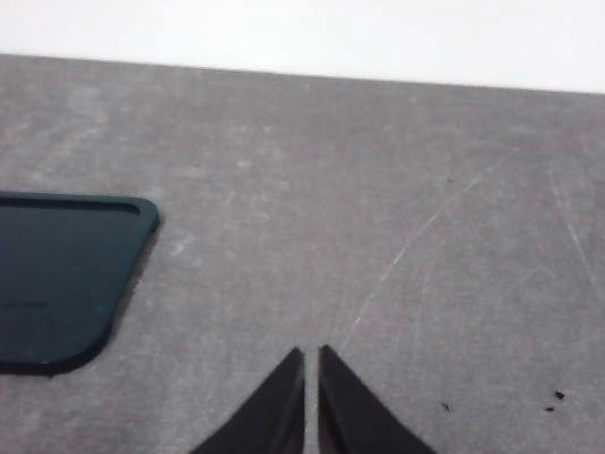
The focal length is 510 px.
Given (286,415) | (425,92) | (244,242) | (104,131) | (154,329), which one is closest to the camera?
(286,415)

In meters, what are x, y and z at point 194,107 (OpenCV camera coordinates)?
(-0.118, -0.131, 0.568)

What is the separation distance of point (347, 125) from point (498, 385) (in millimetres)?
352

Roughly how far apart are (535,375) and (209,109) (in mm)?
424

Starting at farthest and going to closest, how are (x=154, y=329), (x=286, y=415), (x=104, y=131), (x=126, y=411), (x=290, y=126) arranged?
(x=290, y=126) > (x=104, y=131) > (x=154, y=329) > (x=126, y=411) > (x=286, y=415)

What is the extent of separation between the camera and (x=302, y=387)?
4.14 inches

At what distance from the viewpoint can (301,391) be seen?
0.103 meters

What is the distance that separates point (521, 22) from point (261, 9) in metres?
0.326

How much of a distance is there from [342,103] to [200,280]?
35.6cm

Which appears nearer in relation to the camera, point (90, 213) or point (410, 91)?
point (90, 213)

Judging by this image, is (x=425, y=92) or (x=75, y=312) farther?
(x=425, y=92)

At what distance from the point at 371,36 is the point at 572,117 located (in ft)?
0.869

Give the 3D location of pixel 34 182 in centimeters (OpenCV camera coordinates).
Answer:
(-21.0, -3.5, 40.8)

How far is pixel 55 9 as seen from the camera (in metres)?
0.653

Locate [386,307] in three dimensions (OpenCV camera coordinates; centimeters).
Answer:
(5.1, 4.9, 31.0)

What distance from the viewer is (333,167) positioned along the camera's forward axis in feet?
1.535

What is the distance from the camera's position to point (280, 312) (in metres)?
0.299

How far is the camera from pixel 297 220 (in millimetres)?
386

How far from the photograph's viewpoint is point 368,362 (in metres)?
0.271

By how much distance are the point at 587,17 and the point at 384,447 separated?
721mm

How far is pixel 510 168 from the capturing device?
48.6 centimetres

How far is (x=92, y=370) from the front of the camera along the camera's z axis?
255 mm
